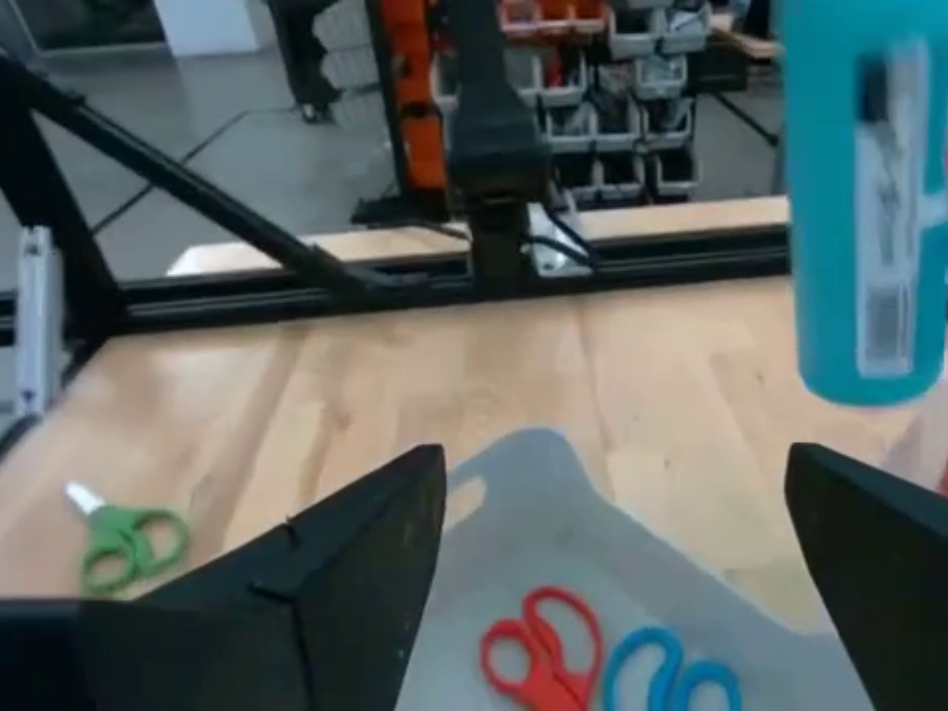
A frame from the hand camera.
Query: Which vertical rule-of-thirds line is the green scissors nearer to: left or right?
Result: Left.
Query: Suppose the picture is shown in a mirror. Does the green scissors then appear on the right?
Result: Yes.
